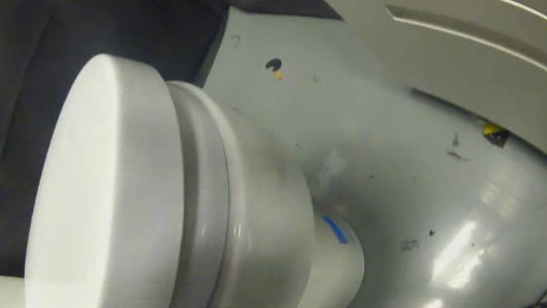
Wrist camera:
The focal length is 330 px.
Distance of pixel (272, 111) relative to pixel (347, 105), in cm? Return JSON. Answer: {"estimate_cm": 18.8}
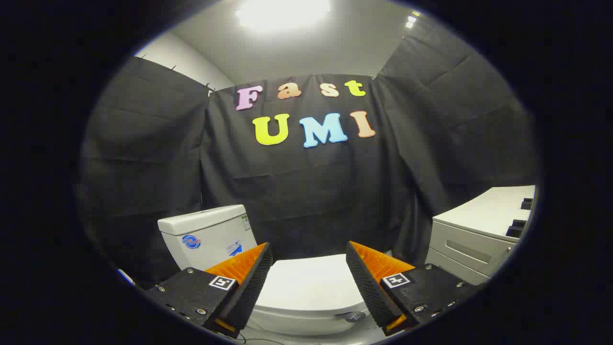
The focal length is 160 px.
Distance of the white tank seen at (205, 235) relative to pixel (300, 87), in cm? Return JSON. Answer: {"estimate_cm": 168.3}
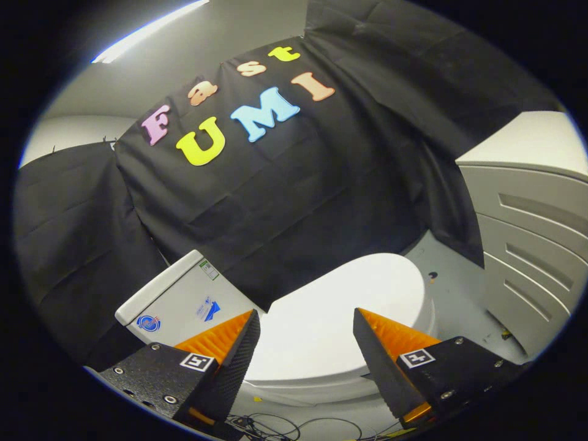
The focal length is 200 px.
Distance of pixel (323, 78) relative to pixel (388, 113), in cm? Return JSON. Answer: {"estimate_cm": 53.9}
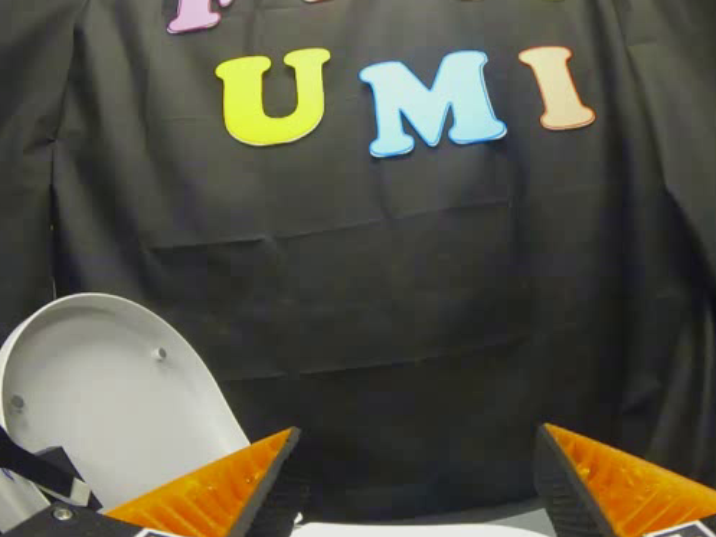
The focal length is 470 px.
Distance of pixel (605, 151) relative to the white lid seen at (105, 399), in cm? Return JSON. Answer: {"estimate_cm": 134.4}
